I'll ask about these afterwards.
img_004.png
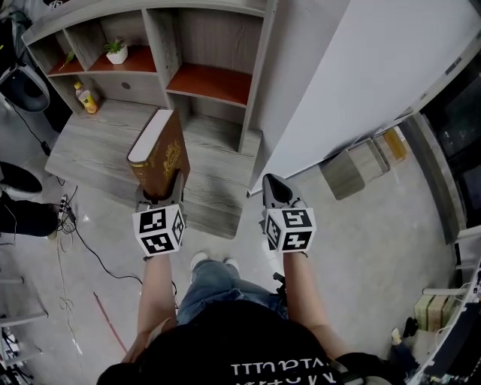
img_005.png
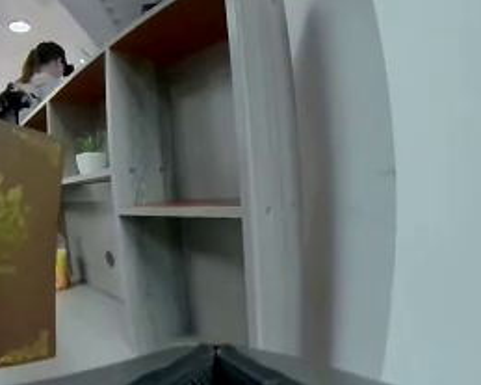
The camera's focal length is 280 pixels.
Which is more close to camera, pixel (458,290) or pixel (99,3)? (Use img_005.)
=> pixel (458,290)
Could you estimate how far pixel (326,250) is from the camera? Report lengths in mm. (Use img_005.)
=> 390
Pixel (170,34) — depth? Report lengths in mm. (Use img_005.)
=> 397
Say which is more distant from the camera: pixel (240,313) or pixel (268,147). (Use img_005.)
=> pixel (240,313)
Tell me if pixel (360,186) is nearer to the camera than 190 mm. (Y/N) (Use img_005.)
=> N
